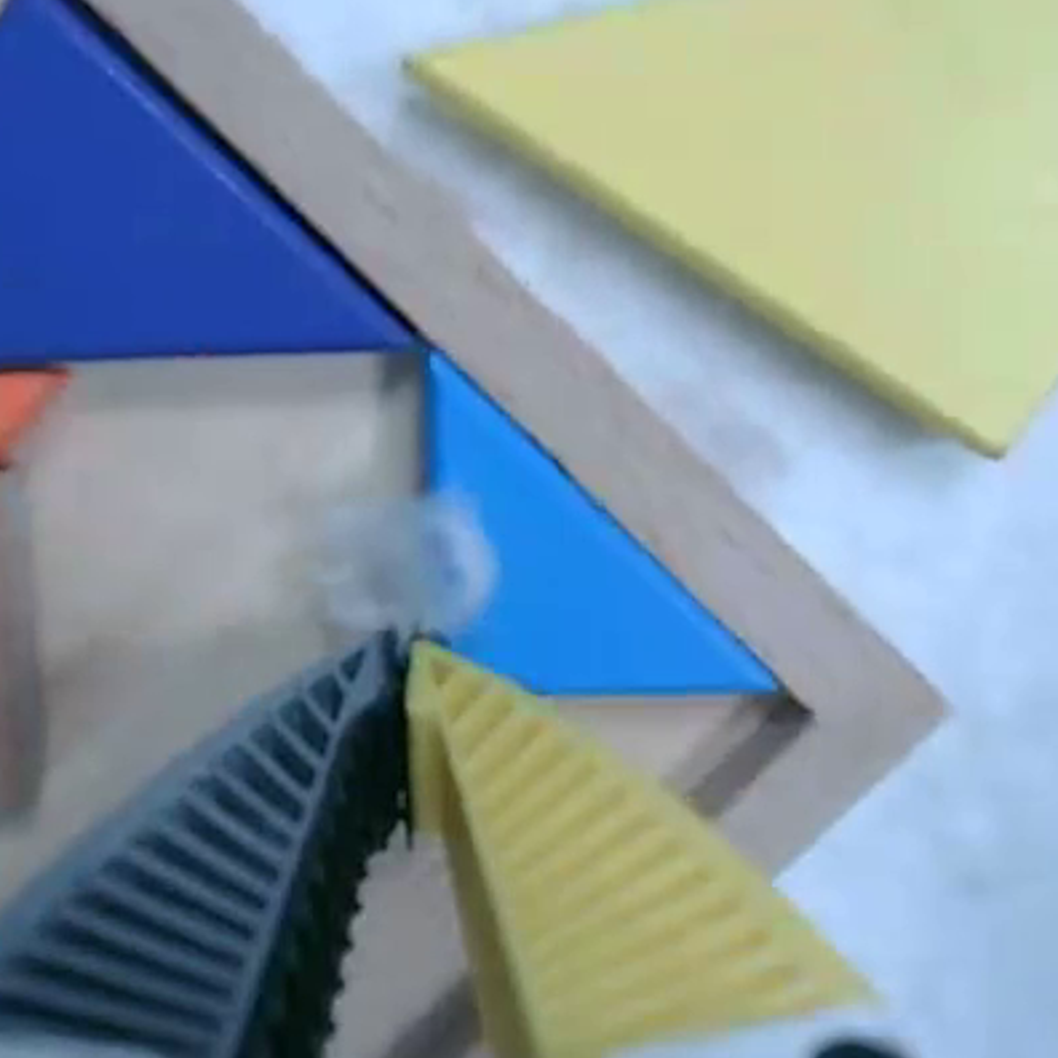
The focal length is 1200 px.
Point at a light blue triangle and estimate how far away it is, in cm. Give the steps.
Location: (554, 554)
Endpoints: (474, 659), (610, 518)
Apparent size = √((610 − 474)² + (659 − 518)²) = 196 px
Real size ≈ 1.9 cm
Distance = focal length × real size / apparent size = 1200 × 1.9 / 196 = 11.6 cm
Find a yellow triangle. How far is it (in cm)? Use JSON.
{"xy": [901, 169], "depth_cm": 11.3}
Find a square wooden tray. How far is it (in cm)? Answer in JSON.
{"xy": [263, 86], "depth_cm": 10.9}
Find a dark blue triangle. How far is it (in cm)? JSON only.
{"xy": [60, 207], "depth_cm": 11.1}
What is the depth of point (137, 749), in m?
0.13
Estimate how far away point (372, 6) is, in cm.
11.8
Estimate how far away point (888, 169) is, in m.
0.11
